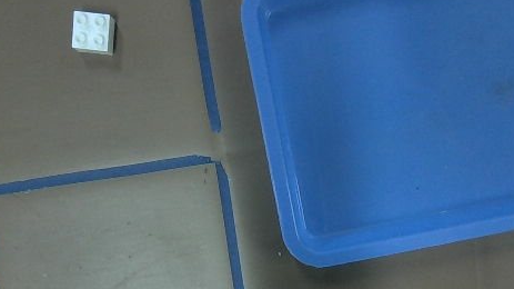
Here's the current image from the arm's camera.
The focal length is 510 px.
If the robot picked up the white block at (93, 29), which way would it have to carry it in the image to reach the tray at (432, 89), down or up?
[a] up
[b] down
[b]
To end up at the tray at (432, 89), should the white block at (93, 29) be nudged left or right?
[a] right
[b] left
[a]
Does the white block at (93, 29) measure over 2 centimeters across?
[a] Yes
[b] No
[a]
